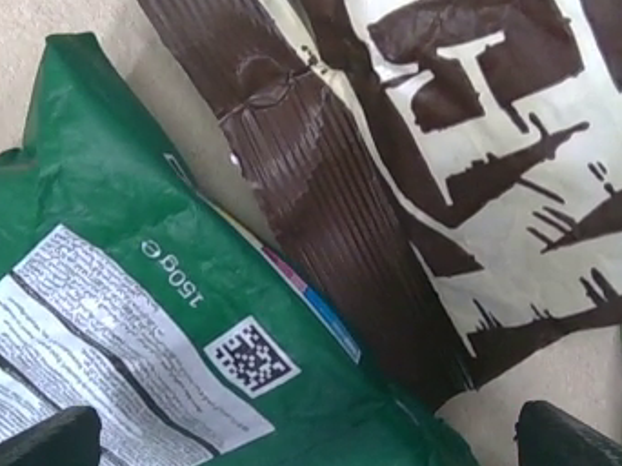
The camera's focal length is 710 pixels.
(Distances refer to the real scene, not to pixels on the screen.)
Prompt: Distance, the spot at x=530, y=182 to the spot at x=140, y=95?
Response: 8.6 cm.

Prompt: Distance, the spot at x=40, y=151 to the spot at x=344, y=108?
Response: 5.7 cm.

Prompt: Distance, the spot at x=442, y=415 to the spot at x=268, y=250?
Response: 7.0 cm.

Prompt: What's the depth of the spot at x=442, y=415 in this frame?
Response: 17.6 cm.

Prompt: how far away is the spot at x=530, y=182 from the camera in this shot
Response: 12.2 cm.

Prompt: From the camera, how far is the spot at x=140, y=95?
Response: 15.9 cm.

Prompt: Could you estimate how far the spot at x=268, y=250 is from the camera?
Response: 14.0 cm.

